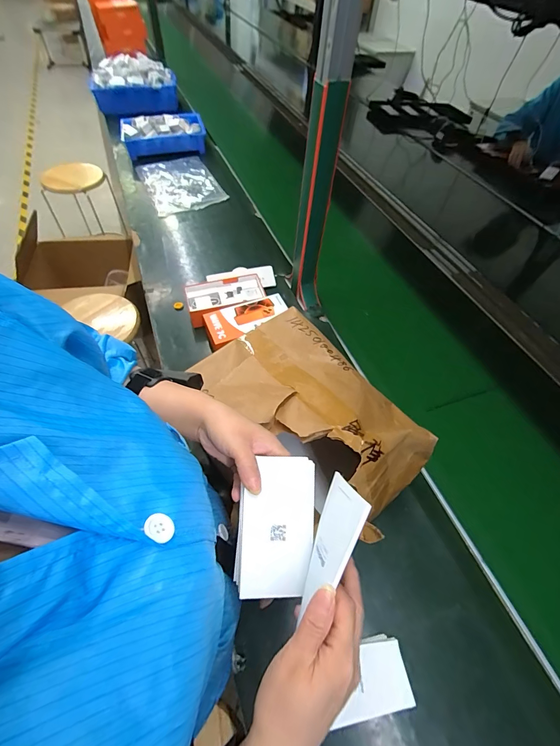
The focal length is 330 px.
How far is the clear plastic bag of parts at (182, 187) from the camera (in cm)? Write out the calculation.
Endpoints: (135, 169), (228, 197)
Real size ≈ 34.1 cm
Size in pixels = sqrt((228 - 135)^2 + (197 - 169)^2) = 97 px
Distance = focal length * real size / size in pixels = 330 * 34.1 / 97 = 116.0 cm
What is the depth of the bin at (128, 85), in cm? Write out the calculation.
Endpoints: (89, 85), (176, 85)
Real size ≈ 37.4 cm
Size in pixels = 176 - 89 = 87 px
Distance = focal length * real size / size in pixels = 330 * 37.4 / 87 = 141.9 cm
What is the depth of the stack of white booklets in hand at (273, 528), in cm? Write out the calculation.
Endpoints: (282, 456), (270, 598)
Real size ≈ 13.6 cm
Size in pixels = sqrt((282 - 270)^2 + (598 - 456)^2) = 143 px
Distance = focal length * real size / size in pixels = 330 * 13.6 / 143 = 31.4 cm
